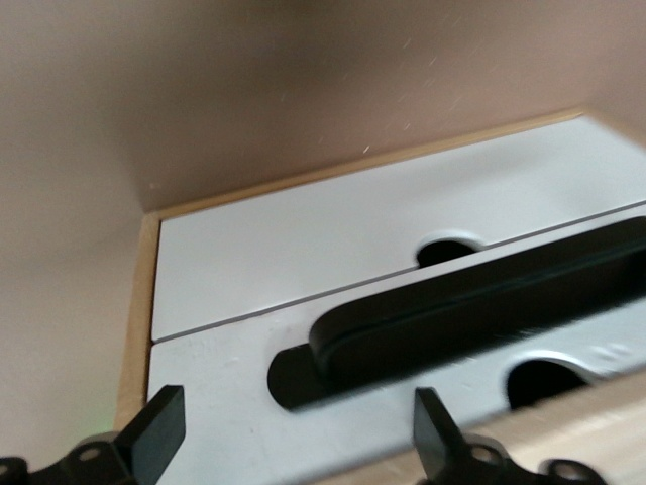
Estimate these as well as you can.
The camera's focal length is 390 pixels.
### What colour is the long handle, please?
Black.

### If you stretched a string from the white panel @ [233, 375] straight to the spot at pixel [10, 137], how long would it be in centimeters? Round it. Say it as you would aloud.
eighteen centimetres

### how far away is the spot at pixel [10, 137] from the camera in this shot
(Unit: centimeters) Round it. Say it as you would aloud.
twenty-two centimetres

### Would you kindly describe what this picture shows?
A gripper's two black fingers are in front of a wood-edged unit with white panels, round cut-outs and a long black handle.

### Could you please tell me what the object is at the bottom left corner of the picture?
It is a black finger of the gripper.

